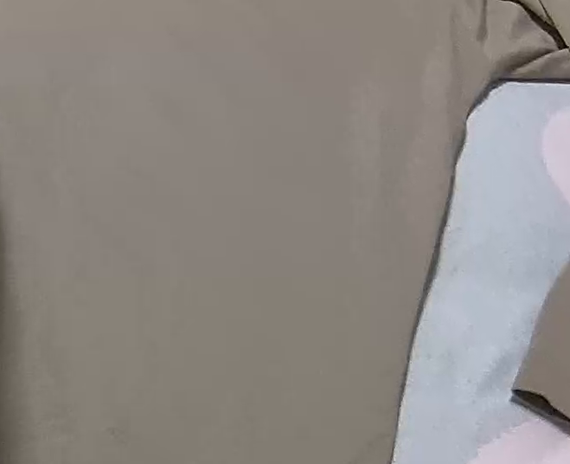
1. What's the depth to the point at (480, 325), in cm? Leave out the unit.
22.9
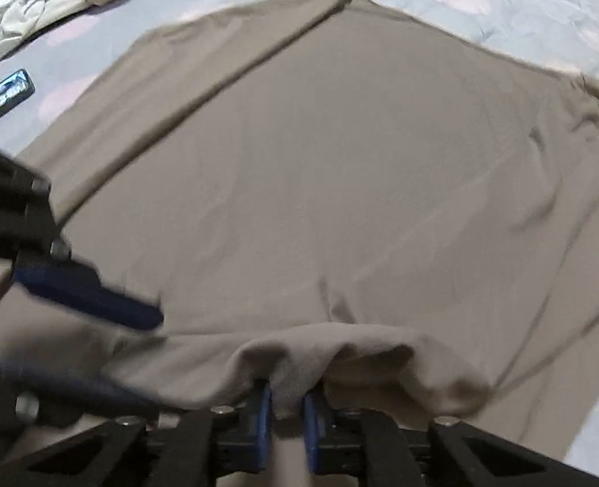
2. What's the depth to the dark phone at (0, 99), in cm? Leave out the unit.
34.5
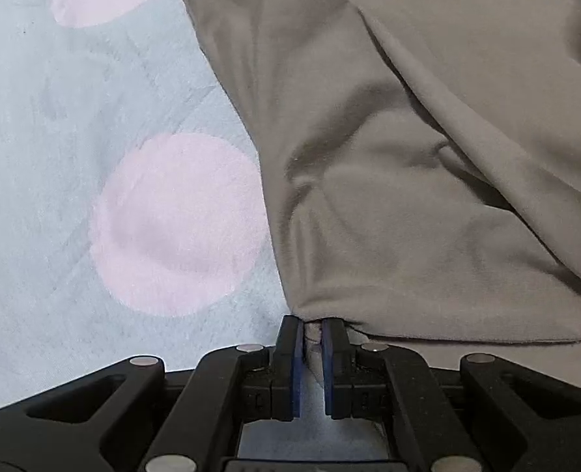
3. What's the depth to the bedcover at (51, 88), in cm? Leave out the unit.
20.9
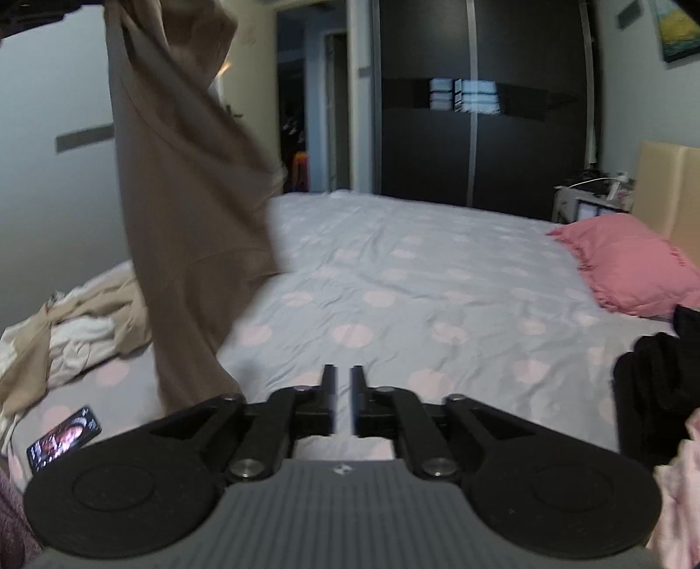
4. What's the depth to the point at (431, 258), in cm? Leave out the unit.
92.7
